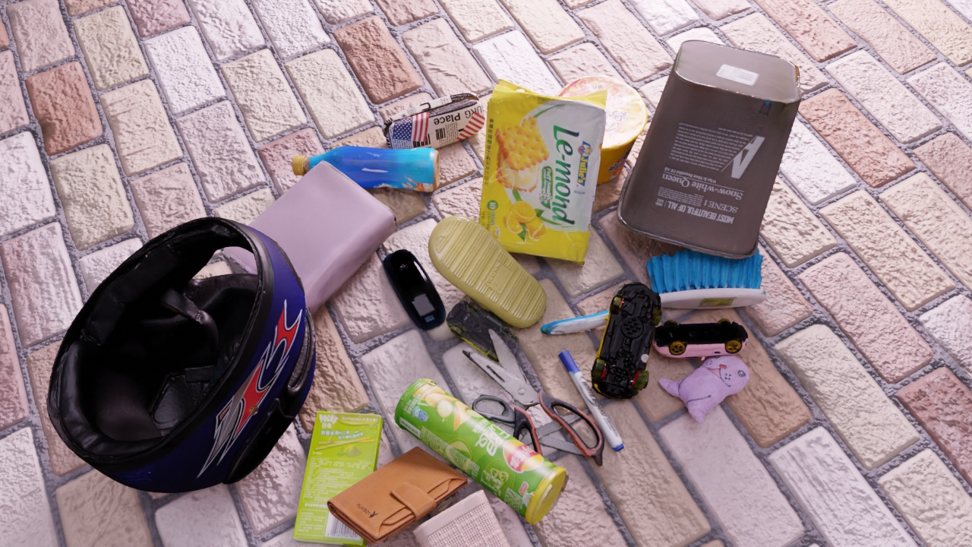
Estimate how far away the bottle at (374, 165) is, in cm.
104.8
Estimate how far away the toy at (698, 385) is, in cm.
90.0
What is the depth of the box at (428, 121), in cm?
108.4
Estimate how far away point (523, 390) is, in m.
0.875
